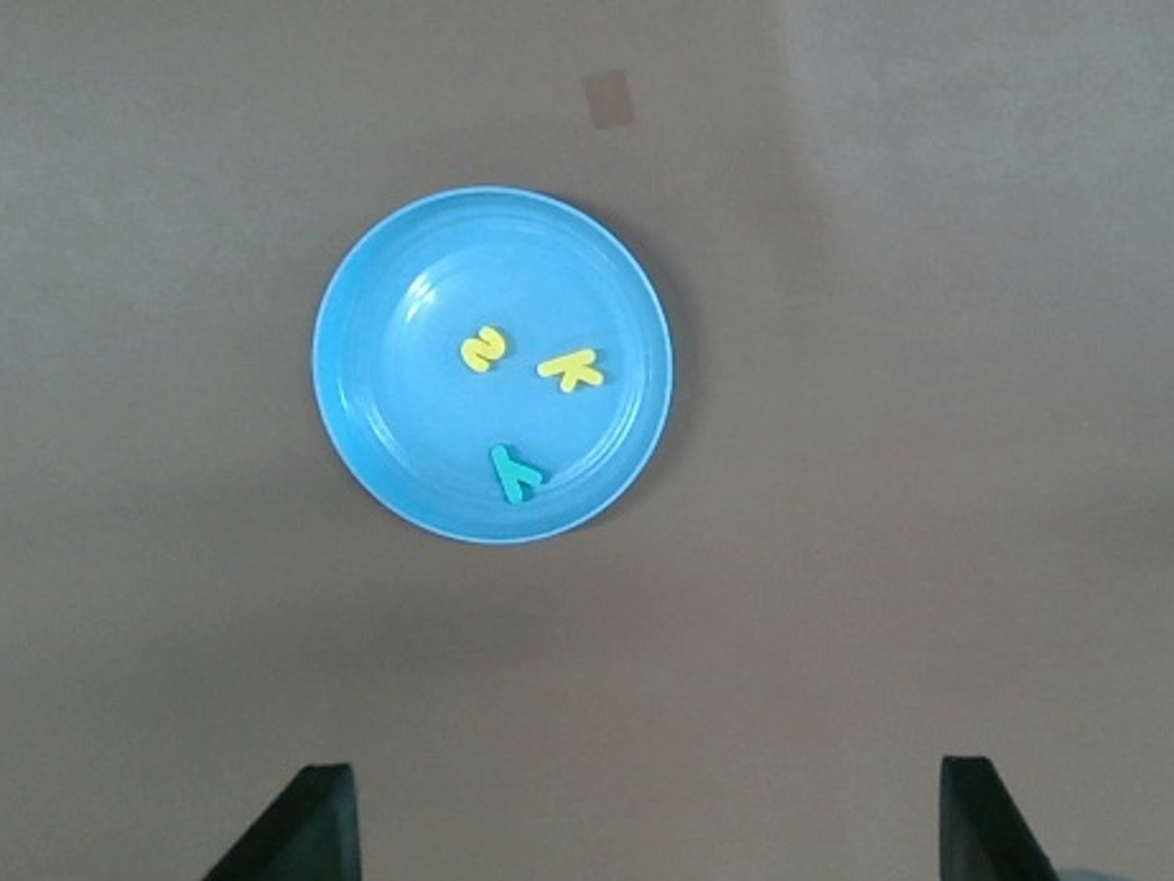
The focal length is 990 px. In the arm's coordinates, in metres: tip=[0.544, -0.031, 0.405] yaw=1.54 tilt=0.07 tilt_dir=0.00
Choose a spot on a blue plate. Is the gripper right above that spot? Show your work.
Blue plate: pixel (485, 446)
Spot straight below the gripper: (696, 401)
Offset right in the picture ≈ -0.121 m
Offset up in the picture ≈ -0.023 m
Picture right, in the arm's axes = (cos(yaw), sin(yaw)) = (cos(1.54), sin(1.54)) = (0.031, 1.000)
Picture up, in the arm's axes = (-sin(yaw), cos(yaw)) = (-1.000, 0.031)
Move = offset right × picture right + offset up × picture up = -0.121 × (0.031, 1.000) + (-0.023) × (-1.000, 0.031) = (0.019, -0.122) m
Target = tip + move = (0.544, -0.031) + (0.019, -0.122) = (0.563, -0.153) m
Length of the move = √(0.019² + (-0.122)²) = 0.123 m
Lined up (within 0.02 m)? 0.123 ≥ 0.02, so no
